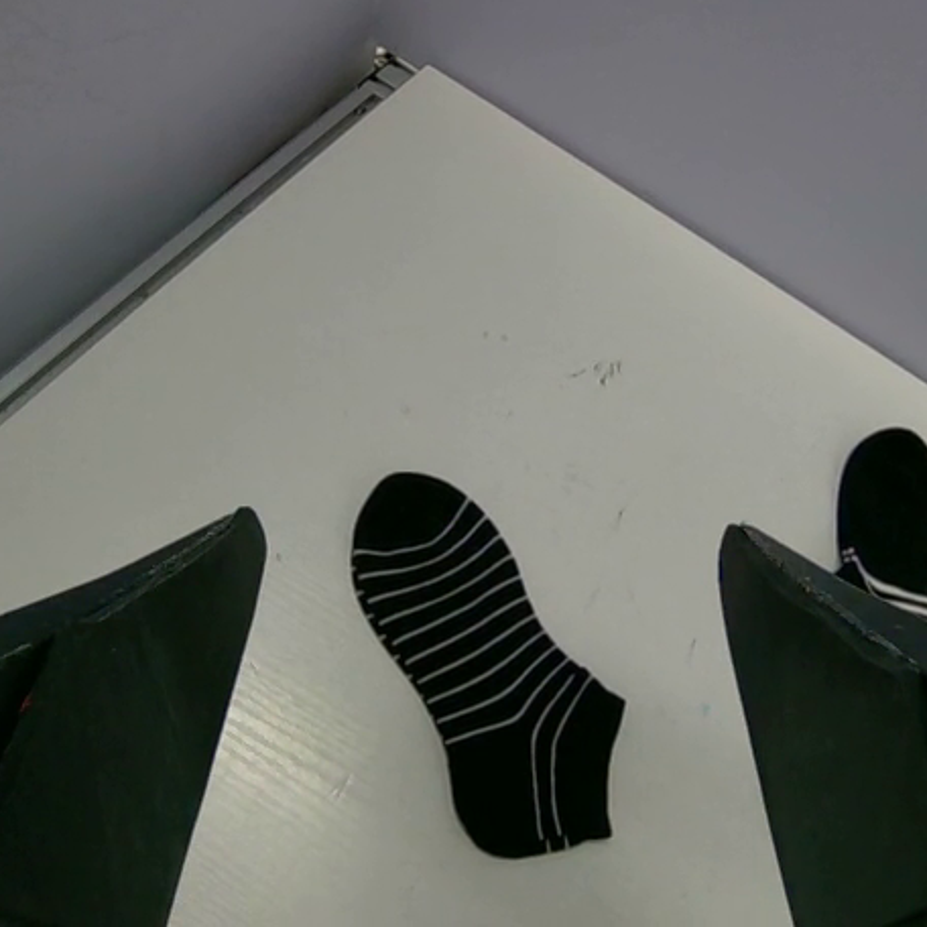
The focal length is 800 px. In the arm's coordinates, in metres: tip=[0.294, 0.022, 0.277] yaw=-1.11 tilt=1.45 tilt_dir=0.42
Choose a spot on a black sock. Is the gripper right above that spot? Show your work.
Black sock: pixel (527, 722)
Going straight down, the gripper lands at: (316, 772)
Gap right in the picture ≈ 0.100 m
Gap up in the picture ≈ 0.030 m
Picture right, in the arm's axes = (cos(yaw), sin(yaw)) = (cos(-1.11), sin(-1.11)) = (0.445, -0.896)
Picture up, in the arm's axes = (-sin(yaw), cos(yaw)) = (0.896, 0.445)
Move = gap right × picture right + gap up × picture up = 0.100 × (0.445, -0.896) + 0.030 × (0.896, 0.445) = (0.071, -0.076) m
New position = tip + move = (0.294, 0.022) + (0.071, -0.076) = (0.365, -0.054) m
Distance to move = √(0.071² + (-0.076)²) = 0.104 m
Lined up (within 0.02 m)? 0.104 ≥ 0.02, so no
